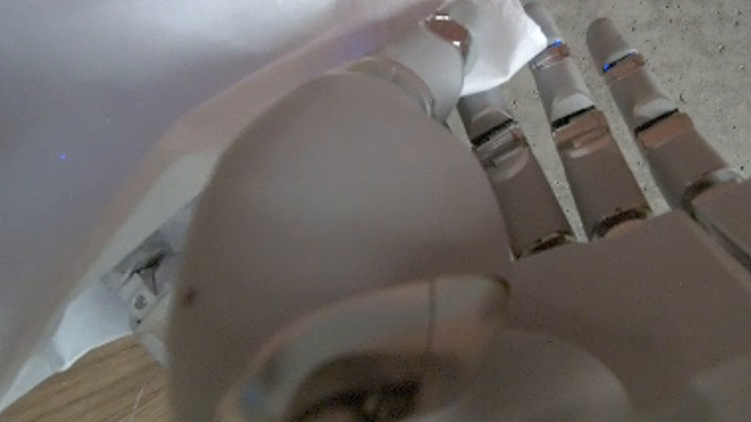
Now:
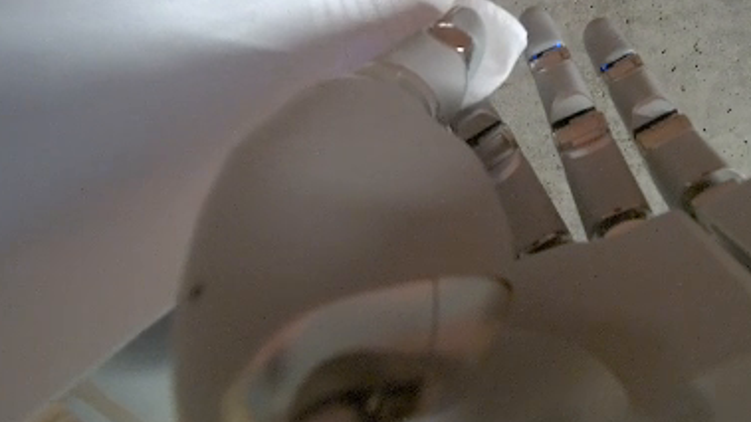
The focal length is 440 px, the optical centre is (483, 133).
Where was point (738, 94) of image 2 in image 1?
[721, 141]
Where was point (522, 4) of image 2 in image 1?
hidden
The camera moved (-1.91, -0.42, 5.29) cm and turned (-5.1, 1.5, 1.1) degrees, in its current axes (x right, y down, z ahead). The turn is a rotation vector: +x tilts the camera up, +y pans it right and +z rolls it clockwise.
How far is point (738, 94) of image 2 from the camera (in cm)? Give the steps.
Same point in image 1: (721, 141)
Lens distortion: small
Corrected for the turn = (721, 141) rotated by (5.1, -1.5, -1.1) degrees = (707, 98)
Shift in x = 707 - 738 = -31 px
Pixels from centre = 707 - 483 = 224 px
Depth = (focal length * move right - pixels from centre * move ahead) / shift = (440 * (-1.91) - 224 * 5.29) / (-31) = (-840.4 - 1184.96) / (-31) = -2025.36 / (-31) = 65.3 cm
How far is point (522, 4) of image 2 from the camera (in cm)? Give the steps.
Same point in image 1: hidden, so can't triangulate
Depth by eye: about 67.8 cm
